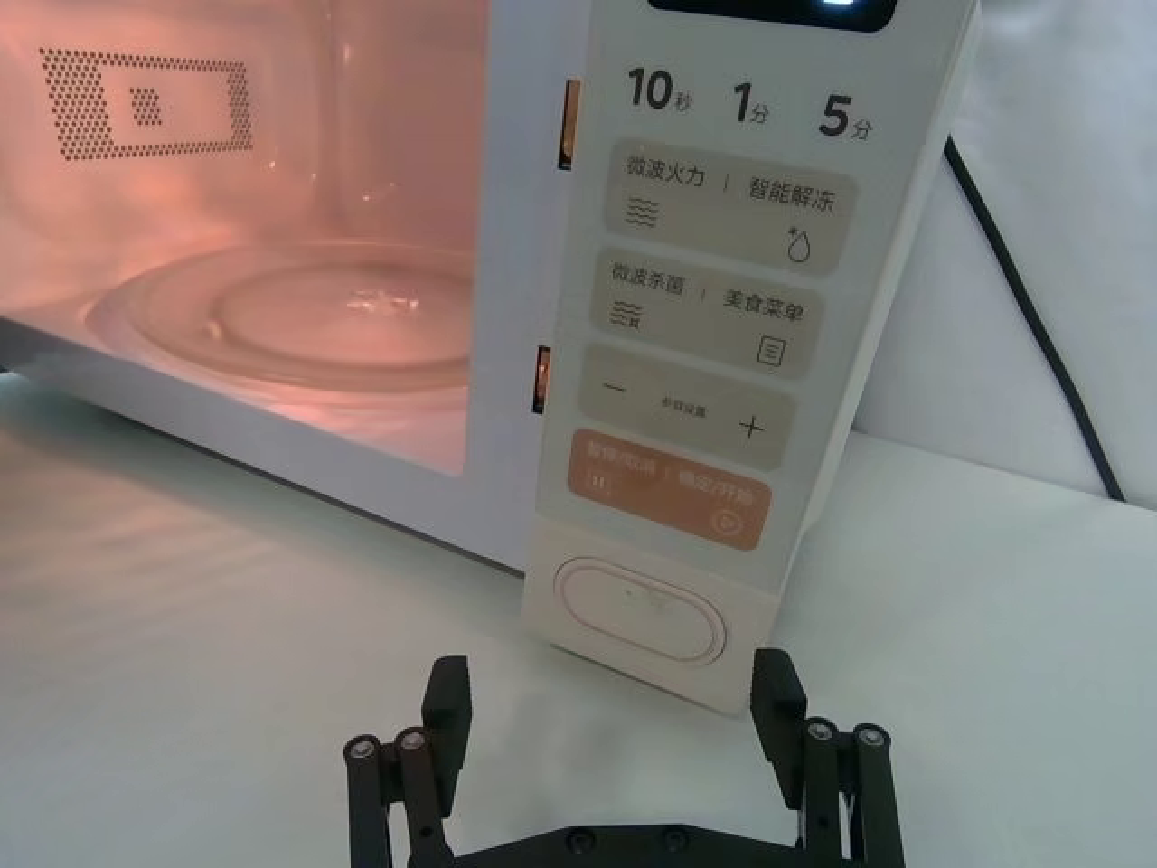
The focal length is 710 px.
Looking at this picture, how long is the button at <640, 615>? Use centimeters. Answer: 5.6cm
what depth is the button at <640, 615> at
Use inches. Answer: 9.0in
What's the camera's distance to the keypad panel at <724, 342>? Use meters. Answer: 0.180m
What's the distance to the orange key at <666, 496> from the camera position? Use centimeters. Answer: 20.5cm
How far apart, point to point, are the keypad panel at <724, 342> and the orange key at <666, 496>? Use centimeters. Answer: 4.9cm
